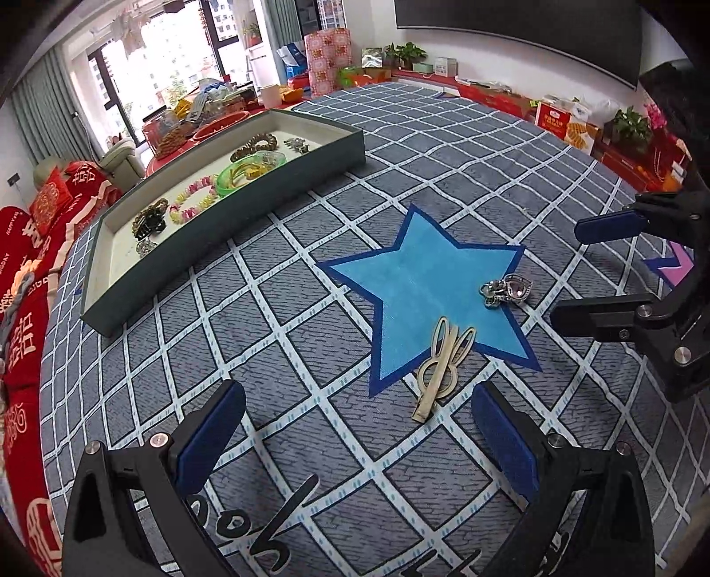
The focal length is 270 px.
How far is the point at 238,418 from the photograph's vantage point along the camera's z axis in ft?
0.33

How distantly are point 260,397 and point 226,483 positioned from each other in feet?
0.17

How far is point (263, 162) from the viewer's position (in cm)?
24.0

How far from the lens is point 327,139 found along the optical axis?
26.0 centimetres

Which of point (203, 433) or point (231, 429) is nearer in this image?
point (203, 433)

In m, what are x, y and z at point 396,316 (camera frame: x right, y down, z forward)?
(0.020, 0.007, 0.144)

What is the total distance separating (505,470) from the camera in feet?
0.23

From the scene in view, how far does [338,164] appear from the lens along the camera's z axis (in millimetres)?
219

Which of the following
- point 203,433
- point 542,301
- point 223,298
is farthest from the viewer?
point 223,298

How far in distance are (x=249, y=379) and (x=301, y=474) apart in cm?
5.6

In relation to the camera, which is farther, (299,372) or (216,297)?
(216,297)

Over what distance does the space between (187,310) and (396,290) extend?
14.1cm

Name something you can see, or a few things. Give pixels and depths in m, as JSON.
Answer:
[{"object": "grey-green jewelry tray", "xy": [206, 231], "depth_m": 0.178}, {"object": "pale gold rabbit-shaped hair clip", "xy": [442, 366], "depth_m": 0.123}]

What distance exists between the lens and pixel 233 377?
5.27 inches

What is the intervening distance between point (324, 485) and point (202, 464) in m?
0.06

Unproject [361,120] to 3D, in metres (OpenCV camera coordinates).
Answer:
(0.004, -0.251, 0.314)

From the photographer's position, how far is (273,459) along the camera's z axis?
4.28 inches

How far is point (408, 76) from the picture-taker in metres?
1.56
